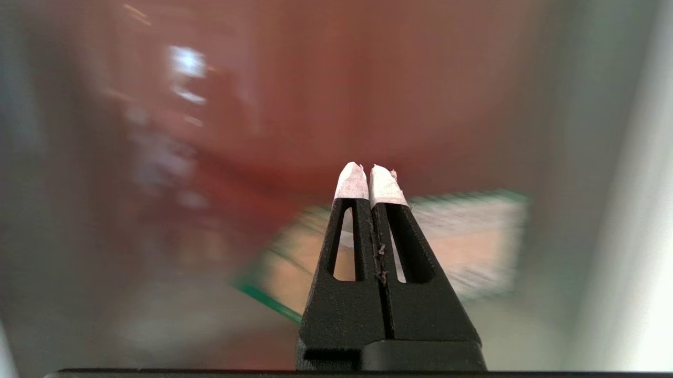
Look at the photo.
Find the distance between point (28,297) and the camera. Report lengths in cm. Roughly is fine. Its depth is about 23 cm.
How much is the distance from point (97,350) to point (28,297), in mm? Estimated: 60 mm.
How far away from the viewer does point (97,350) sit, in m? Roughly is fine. Maybe 0.25 m.
